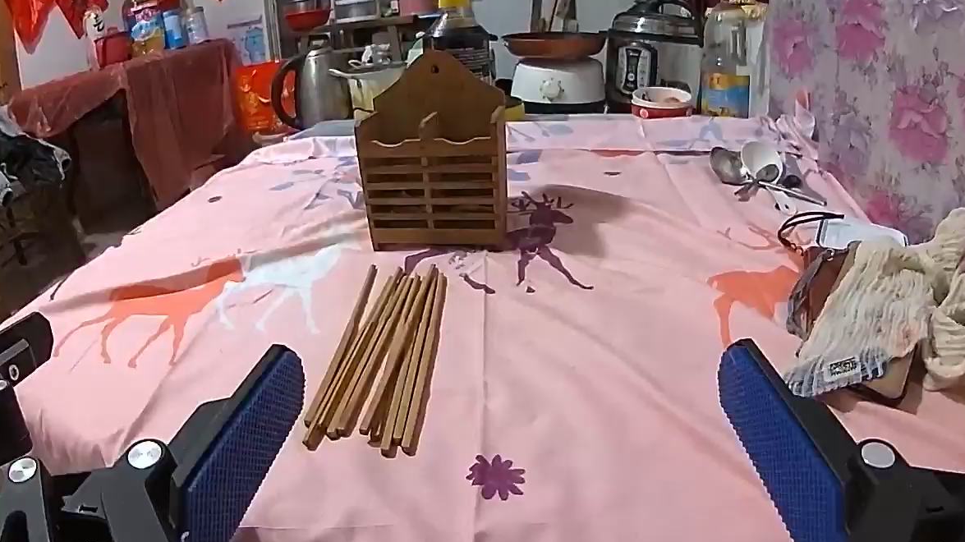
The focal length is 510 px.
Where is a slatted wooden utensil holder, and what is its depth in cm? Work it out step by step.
Location: (431, 150)
Endpoints: (357, 152), (505, 148)
Span in the image = sqrt((505 - 357)^2 + (152 - 148)^2) = 148 px
Real span ≈ 14.9 cm
Depth = focal length * real span / span in the image = 510 * 14.9 / 148 = 51.3 cm
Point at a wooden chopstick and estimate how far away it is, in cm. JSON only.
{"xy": [349, 332], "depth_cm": 38.2}
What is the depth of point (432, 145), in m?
0.48
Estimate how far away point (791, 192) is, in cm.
59.0
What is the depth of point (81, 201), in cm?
182.0
